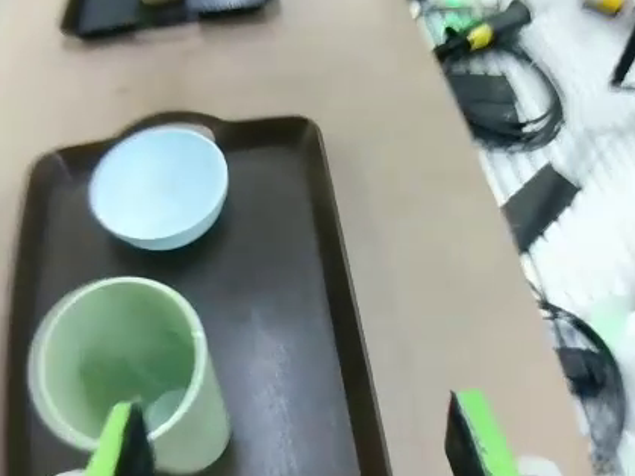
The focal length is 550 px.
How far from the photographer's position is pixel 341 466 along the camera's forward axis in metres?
0.372

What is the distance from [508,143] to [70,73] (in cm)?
58.1

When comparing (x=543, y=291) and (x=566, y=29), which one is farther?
(x=566, y=29)

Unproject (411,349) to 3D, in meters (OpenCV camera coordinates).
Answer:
(0.074, 0.088, 0.426)

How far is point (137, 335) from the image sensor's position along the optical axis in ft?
1.019

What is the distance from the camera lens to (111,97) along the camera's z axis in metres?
0.574

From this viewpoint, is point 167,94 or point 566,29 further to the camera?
point 566,29

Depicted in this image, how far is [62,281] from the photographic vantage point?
44.7 cm

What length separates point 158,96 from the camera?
573mm

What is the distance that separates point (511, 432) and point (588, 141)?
52.9 cm

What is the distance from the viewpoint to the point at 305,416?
0.391 meters

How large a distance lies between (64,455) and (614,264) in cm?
64.8

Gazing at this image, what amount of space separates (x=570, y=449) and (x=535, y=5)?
846 mm

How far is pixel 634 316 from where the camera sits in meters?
0.573

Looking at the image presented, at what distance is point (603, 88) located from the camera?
81.2 cm

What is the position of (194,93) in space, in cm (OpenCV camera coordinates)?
(-13.4, -15.7, 57.4)

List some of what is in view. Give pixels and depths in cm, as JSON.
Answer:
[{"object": "blue bowl", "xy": [158, 185], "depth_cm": 44.2}, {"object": "floor", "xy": [593, 105], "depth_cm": 78.9}, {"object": "brown tray", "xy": [303, 379], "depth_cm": 40.6}, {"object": "green cup", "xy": [129, 373], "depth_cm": 33.8}]
